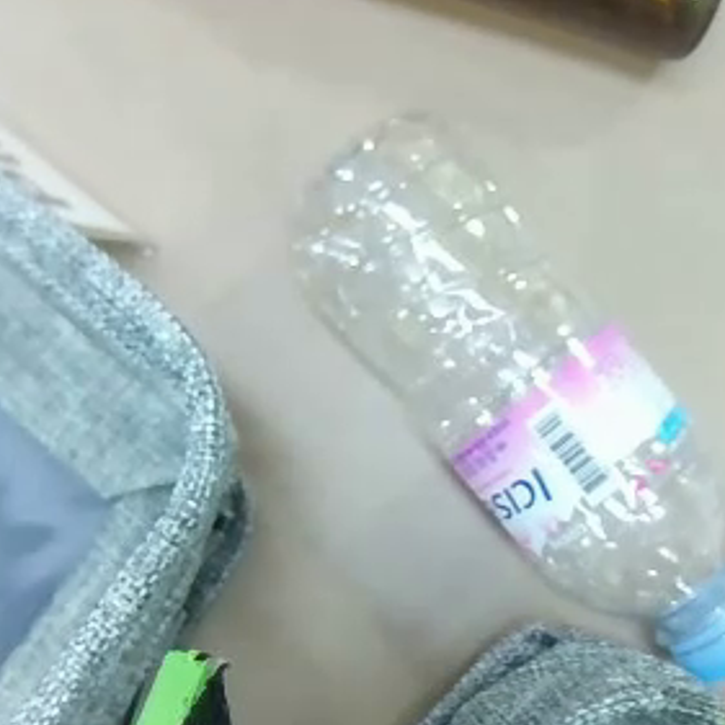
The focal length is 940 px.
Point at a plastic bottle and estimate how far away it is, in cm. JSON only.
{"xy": [537, 398], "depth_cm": 22.1}
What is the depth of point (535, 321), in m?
0.231
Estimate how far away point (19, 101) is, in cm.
26.3
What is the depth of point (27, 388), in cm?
24.0
